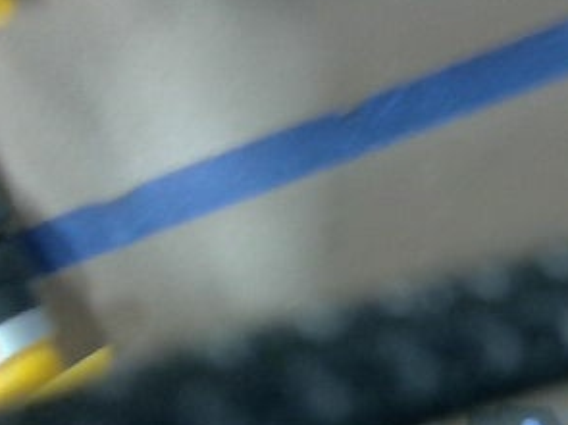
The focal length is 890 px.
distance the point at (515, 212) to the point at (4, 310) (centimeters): 10.9
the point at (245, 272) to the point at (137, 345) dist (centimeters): 3.0
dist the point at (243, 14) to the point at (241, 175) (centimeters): 3.3
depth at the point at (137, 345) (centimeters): 20.3
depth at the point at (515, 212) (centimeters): 18.7
